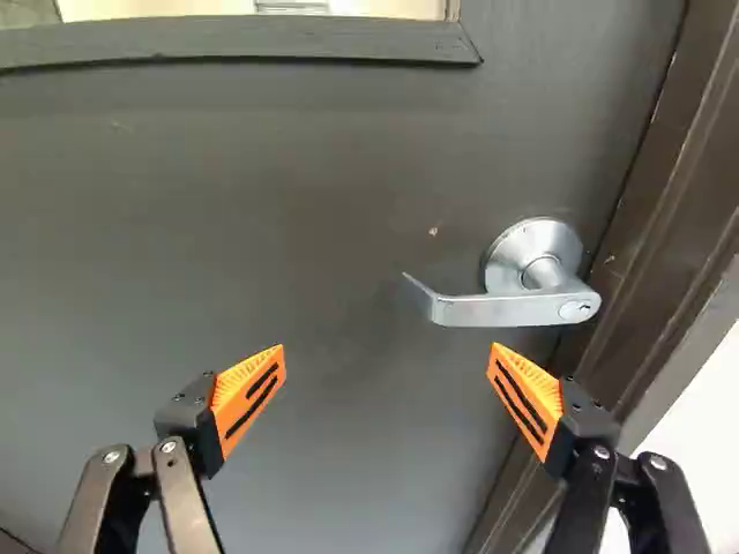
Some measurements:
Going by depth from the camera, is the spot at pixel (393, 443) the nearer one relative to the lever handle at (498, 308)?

no

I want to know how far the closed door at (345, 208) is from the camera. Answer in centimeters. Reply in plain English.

From where the picture was taken, the closed door at (345, 208) is about 21.9 centimeters away.

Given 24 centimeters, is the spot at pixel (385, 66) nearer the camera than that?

yes

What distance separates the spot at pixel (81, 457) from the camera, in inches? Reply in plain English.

Along the camera's viewing axis, the spot at pixel (81, 457) is 14.0 inches out.

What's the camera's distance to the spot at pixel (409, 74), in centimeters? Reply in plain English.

The spot at pixel (409, 74) lies at roughly 18.0 centimeters from the camera.

